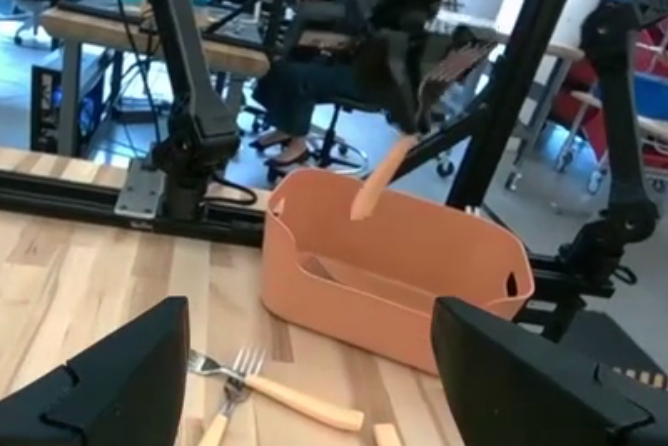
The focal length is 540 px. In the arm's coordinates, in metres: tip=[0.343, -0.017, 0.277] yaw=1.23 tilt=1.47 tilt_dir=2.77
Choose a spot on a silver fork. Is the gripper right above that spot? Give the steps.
Silver fork: at (341, 416)
Spot straight below the gripper: below the picture
Error right in the picture ~ 0.117 m
Error up in the picture ~ 0.256 m
Picture right, in the arm's axes = (cos(yaw), sin(yaw)) = (cos(1.23), sin(1.23)) = (0.334, 0.942)
Picture up, in the arm's axes = (-sin(yaw), cos(yaw)) = (-0.942, 0.334)
Move = error right * picture right + error up * picture up = 0.117 * (0.334, 0.942) + 0.256 * (-0.942, 0.334) = (-0.202, 0.196) m
New position = tip + move = (0.343, -0.017) + (-0.202, 0.196) = (0.141, 0.179) m
Distance to move = sqrt((-0.202)**2 + 0.196**2) = 0.281 m
Lined up (within 0.02 m)? 0.281 >= 0.02, so no
